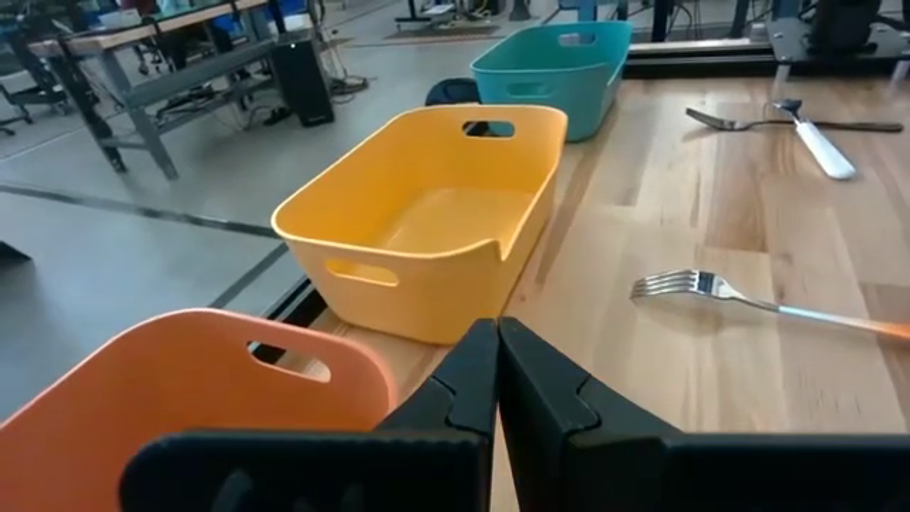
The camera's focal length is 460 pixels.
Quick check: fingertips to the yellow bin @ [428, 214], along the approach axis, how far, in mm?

290

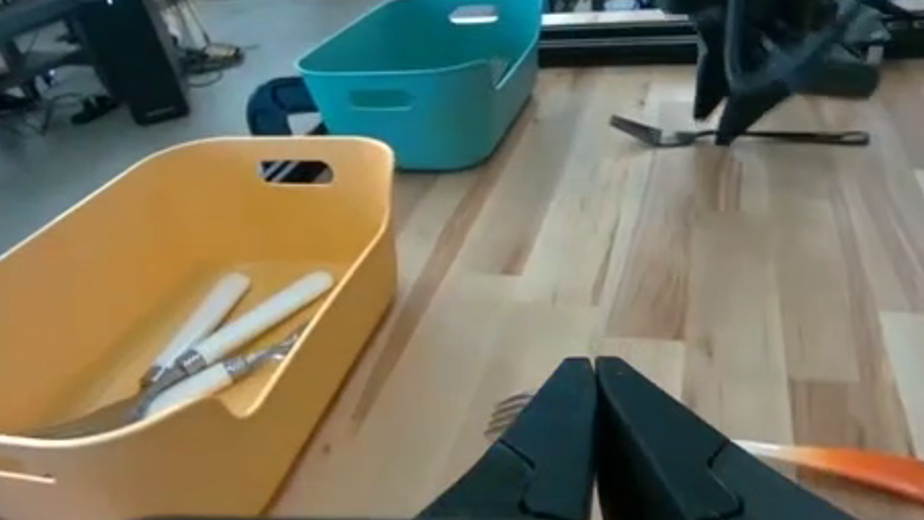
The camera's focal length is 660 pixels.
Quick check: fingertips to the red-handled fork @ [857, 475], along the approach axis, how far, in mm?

103

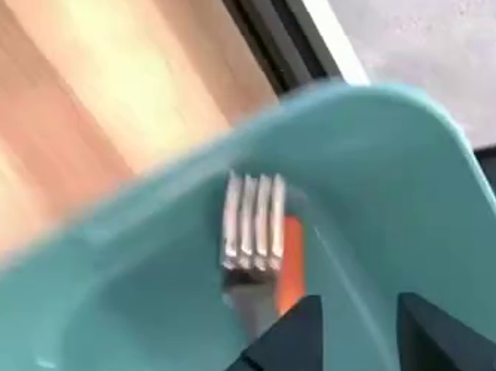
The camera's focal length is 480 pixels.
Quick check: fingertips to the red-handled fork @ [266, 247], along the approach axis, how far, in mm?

58

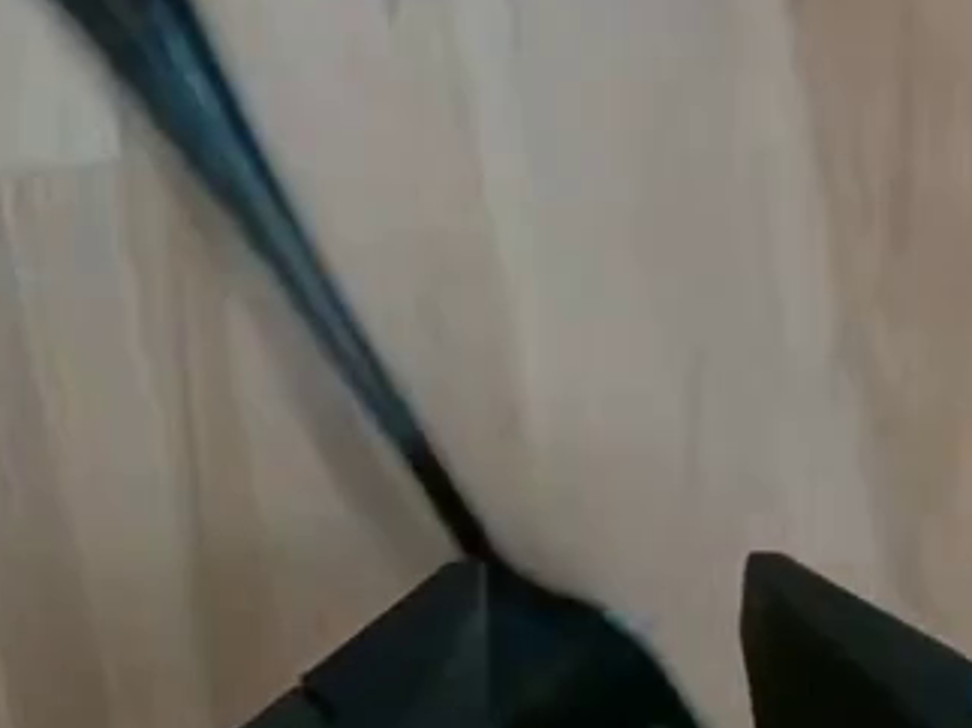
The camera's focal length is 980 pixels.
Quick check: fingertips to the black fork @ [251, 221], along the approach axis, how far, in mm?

24

